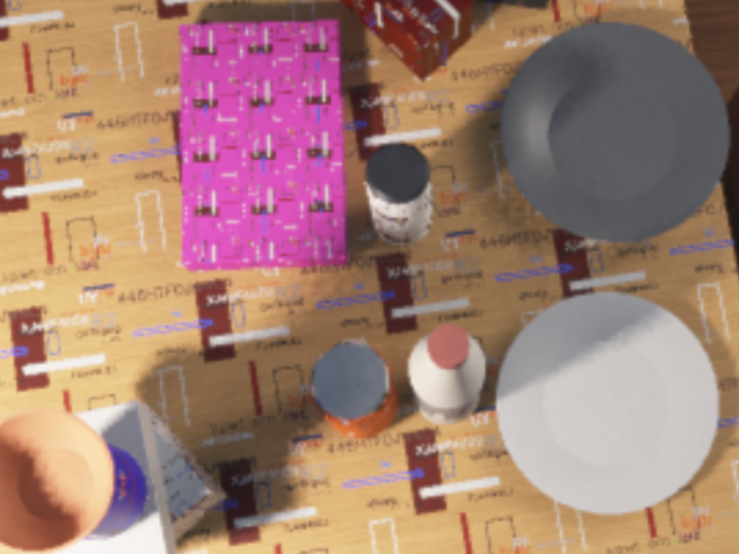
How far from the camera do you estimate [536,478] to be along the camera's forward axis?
0.98 meters

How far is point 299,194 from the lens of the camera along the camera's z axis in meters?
1.04

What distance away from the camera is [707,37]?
2057mm

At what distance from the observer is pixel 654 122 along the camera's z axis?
1066 mm

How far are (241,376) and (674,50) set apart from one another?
50.1 cm

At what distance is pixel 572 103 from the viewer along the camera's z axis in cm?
107.5

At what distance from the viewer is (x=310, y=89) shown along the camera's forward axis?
3.500ft

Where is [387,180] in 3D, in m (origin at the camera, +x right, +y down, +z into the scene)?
(0.015, -0.077, 0.930)

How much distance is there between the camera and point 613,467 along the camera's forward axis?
3.249 ft

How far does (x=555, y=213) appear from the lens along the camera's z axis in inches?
40.76

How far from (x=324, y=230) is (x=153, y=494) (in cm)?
28.2

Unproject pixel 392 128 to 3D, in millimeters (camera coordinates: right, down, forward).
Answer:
(23, -137, 1084)

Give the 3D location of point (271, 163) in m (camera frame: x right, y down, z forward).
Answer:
(-0.086, -0.100, 1.052)

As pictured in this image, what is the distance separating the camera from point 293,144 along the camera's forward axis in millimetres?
1055
